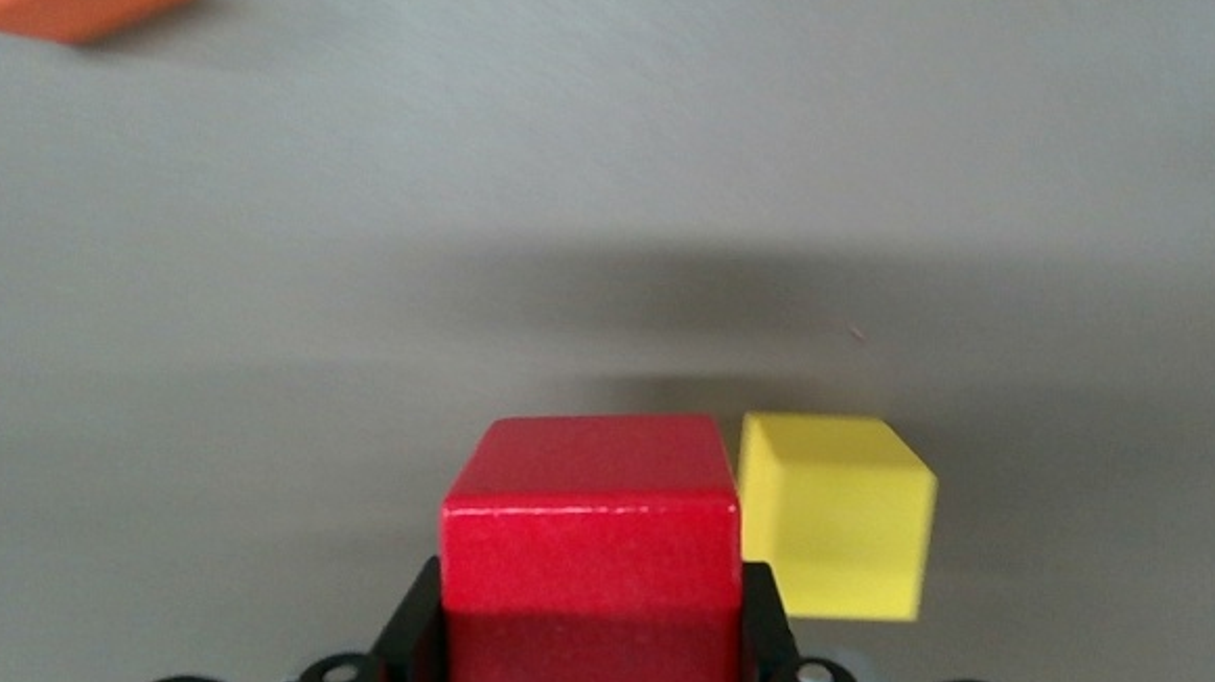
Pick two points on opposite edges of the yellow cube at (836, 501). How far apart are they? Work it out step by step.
Actual size ~ 6.6 cm
Opposite edges: (831, 617), (841, 417)
Apparent size = sqrt((841 - 831)**2 + (617 - 417)**2) = 200 px
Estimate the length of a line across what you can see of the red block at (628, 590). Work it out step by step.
Actual size ~ 5.0 cm
Opposite edges: (442, 593), (741, 589)
Apparent size = sqrt((741 - 442)**2 + (593 - 589)**2) = 299 px
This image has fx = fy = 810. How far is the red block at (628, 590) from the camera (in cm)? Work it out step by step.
Depth = focal length * actual size / apparent size = 810 * 5.0 / 299 = 13.5 cm
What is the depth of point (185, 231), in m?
0.27
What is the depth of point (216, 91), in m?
0.26
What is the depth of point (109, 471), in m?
0.28
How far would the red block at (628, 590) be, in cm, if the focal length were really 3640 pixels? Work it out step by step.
Depth = focal length * actual size / apparent size = 3640 * 5.0 / 299 = 60.9 cm
